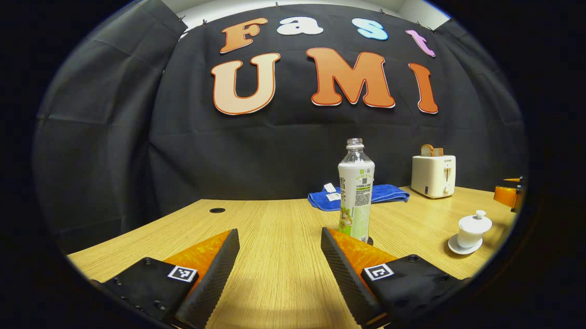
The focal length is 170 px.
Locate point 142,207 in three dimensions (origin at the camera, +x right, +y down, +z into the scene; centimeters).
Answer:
(-63.7, 22.2, 46.9)

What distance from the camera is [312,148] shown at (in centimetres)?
66.2

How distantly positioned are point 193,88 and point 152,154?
408mm

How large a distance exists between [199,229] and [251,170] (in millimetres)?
359

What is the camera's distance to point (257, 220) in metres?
0.445

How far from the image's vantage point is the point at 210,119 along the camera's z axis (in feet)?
2.032

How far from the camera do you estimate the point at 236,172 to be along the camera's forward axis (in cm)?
64.9

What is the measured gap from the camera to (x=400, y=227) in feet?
1.016

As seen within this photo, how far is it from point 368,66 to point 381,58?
0.382ft

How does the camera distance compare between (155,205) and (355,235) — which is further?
(155,205)

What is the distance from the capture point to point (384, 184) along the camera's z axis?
666 millimetres

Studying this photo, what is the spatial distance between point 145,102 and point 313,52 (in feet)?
2.760

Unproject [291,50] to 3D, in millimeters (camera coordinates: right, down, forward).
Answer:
(8, -623, 622)

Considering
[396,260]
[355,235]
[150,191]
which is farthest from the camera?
[150,191]

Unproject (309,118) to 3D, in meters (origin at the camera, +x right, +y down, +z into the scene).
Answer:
(0.069, -0.208, 0.641)

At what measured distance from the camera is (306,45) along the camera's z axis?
0.619 meters

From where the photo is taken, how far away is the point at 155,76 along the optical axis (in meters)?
0.506

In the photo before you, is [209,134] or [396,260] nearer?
[396,260]

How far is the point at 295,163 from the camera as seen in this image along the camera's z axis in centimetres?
66.7

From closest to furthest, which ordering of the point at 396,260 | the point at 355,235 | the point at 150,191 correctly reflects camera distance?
the point at 396,260
the point at 355,235
the point at 150,191

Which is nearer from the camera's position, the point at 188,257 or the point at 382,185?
the point at 188,257

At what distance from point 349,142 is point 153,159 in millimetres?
791

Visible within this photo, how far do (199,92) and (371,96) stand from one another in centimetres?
77.7
